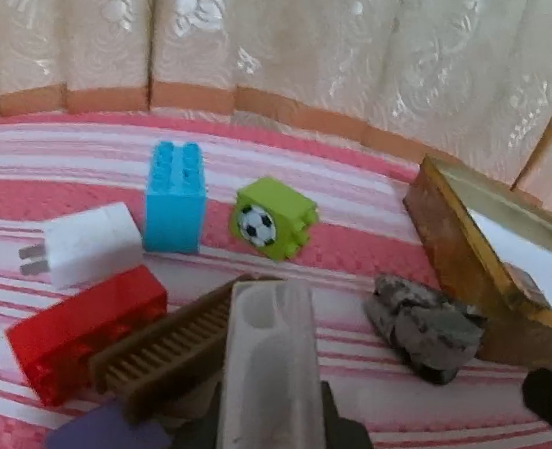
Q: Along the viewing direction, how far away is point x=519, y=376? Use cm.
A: 17.9 centimeters.
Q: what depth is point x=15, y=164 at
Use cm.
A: 23.7 centimeters.
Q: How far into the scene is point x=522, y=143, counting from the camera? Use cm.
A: 41.8 centimeters.
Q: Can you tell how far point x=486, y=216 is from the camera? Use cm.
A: 35.9 centimeters.
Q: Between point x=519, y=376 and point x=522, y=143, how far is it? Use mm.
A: 383 millimeters.
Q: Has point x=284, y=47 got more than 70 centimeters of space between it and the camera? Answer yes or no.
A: No.
